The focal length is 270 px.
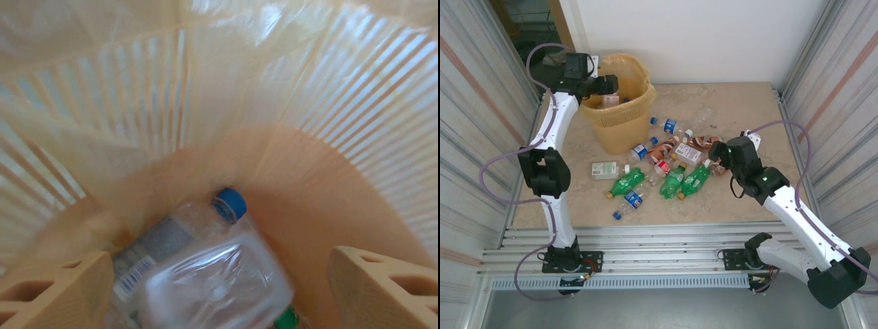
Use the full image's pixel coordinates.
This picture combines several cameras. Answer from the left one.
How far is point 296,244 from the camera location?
267 mm

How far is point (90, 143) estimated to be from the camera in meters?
0.097

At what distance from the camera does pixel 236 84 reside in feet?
0.395

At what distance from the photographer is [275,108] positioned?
15.7cm

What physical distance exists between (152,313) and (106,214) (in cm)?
7.9

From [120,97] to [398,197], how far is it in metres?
0.168

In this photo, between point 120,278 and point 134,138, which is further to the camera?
point 120,278

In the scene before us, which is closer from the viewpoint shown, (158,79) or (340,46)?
(158,79)

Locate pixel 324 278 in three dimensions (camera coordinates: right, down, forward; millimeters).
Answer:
(102, 110, 251)

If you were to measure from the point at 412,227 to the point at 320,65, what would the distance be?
4.63 inches

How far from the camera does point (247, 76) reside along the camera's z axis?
0.387 ft

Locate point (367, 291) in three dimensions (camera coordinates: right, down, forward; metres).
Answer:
(0.039, 0.034, 0.069)

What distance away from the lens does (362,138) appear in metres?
0.163

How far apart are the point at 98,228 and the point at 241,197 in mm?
141

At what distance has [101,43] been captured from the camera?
7.0 cm

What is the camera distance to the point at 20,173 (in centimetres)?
8.6

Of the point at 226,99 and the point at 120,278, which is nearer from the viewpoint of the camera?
the point at 226,99
